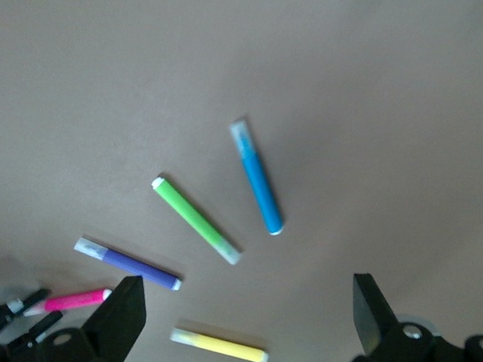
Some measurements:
<question>For this frame, decide whether the end effector is aligned with the blue marker located at (250,161) to within 40 millimetres. (Y/N)</question>
<answer>Y</answer>
<question>How far ahead along the tool axis is the blue marker located at (250,161) from the TCP?</question>
<answer>197 millimetres</answer>
